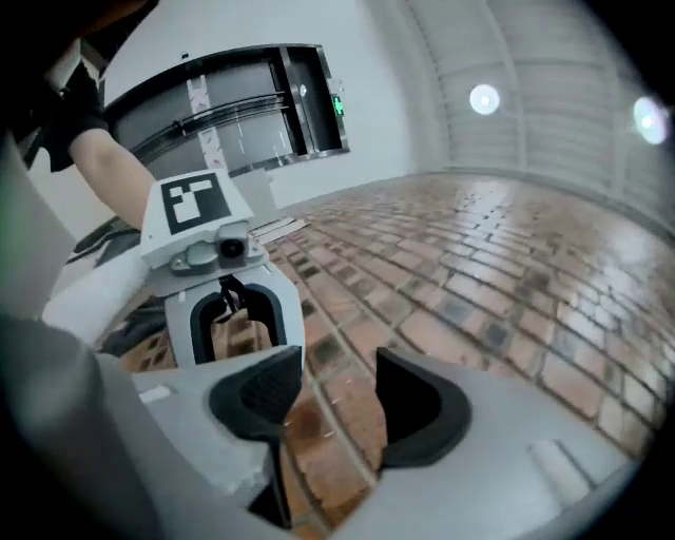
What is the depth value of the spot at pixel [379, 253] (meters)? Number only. 0.395
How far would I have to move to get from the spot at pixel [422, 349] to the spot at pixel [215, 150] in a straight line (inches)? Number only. 103.7
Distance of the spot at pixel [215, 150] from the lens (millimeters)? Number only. 1436
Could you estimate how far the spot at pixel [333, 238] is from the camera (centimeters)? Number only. 54.9
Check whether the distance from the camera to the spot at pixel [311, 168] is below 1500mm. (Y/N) N
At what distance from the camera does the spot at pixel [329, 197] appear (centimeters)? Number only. 162.5
